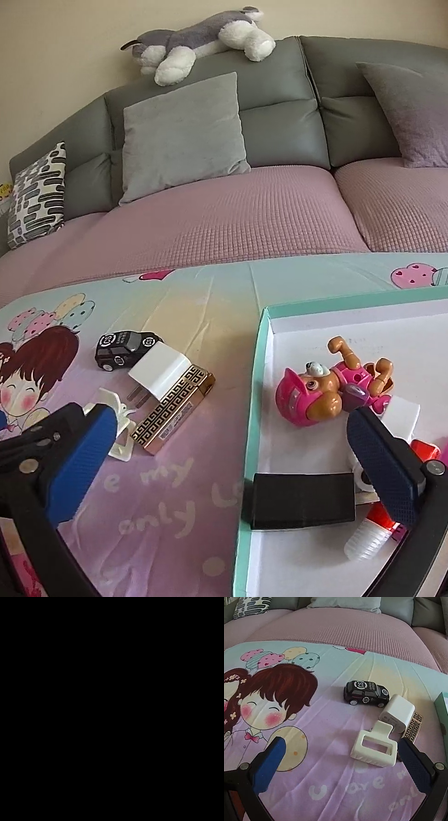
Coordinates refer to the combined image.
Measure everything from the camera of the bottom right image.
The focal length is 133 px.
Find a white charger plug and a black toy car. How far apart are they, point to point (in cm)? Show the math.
White charger plug: at (397, 715), depth ≈ 16.6 cm
Black toy car: at (366, 693), depth ≈ 18.8 cm
Gap in the image plane ≈ 5.0 cm
Depth gap = 18.8 - 16.6 = 2.2 cm
Total distance = √(gap in the image plane² + depth gap²) = √(5.0² + 2.2²) = 5.5 cm
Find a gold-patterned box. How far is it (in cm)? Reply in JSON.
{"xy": [414, 727], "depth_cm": 16.8}
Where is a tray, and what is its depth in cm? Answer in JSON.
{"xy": [447, 729], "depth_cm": 15.6}
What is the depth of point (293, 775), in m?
0.133
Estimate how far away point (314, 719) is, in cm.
18.0
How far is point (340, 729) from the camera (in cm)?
17.4
